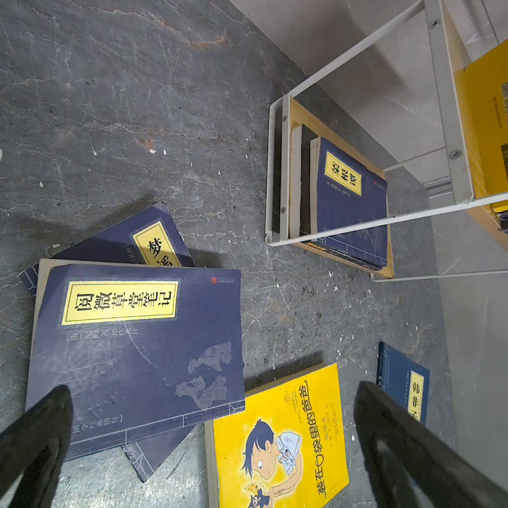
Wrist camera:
**If your eyes travel down the frame, which of the dark blue paperback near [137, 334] or the yellow cartoon book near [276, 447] is the final one they meet?
[1] the yellow cartoon book
[2] the dark blue paperback**
1

**If this image were rotated 180 degrees, which side of the dark blue paperback would the gripper be on, left or right?
[1] right
[2] left**
2

**If you convert top-origin pixel y to y-up coordinates using y' = height - y, which has the smaller y', the dark blue paperback or the yellow cartoon book?
[1] the dark blue paperback
[2] the yellow cartoon book**
2

**If the yellow cartoon book and the dark blue paperback swapped places, would the yellow cartoon book end up farther left in the picture?
[1] yes
[2] no**
1

**Measuring the yellow cartoon book's sideways offset from the gripper along the camera's left-to-right axis, is it negative or positive?
[1] negative
[2] positive**
2

